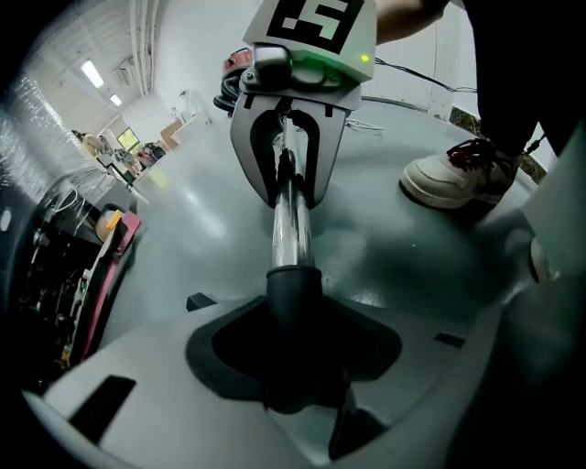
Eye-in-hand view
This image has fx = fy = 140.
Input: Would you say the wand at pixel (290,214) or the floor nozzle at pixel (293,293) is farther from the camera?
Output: wand
